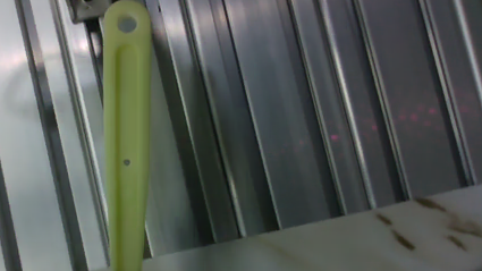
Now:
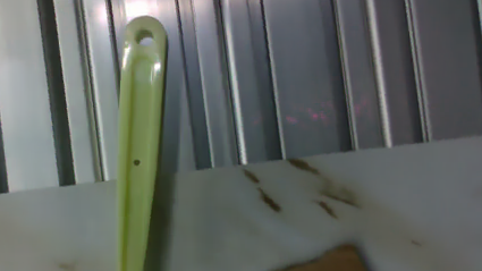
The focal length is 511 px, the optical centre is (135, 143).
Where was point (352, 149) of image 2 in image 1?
[470, 184]
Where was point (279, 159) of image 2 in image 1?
[406, 200]
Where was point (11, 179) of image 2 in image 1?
[152, 245]
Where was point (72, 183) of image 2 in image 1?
[210, 243]
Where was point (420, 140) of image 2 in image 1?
out of view
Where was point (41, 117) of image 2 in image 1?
[174, 183]
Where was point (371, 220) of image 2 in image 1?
out of view
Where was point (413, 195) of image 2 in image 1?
out of view
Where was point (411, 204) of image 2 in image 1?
out of view
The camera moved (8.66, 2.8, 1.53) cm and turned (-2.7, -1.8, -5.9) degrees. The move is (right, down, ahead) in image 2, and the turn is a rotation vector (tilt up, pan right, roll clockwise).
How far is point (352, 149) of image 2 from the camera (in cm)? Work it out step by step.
Match in image 1: (470, 184)
Lens distortion: small
With the camera's turn undone = (470, 184) rotated by (2.7, 1.8, 5.9) degrees = (487, 196)
Parallax in x = 487 - 352 = 135 px
Pixels from centre = 487 - 135 = 352 px
Depth = (focal length * move right - pixels from centre * move ahead) / parallax = (511 * 8.66 - 352 * 1.53) / 135 = (4425.26 - 538.56) / 135 = 3886.7 / 135 = 28.8 cm
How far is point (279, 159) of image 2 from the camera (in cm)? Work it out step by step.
Match in image 1: (406, 200)
Lens distortion: small
With the camera's turn undone = (406, 200) rotated by (2.7, 1.8, 5.9) degrees = (419, 205)
Parallax in x = 419 - 279 = 140 px
Pixels from centre = 419 - 135 = 284 px
Depth = (focal length * move right - pixels from centre * move ahead) / parallax = (511 * 8.66 - 284 * 1.53) / 140 = (4425.26 - 434.52) / 140 = 3990.74 / 140 = 28.5 cm
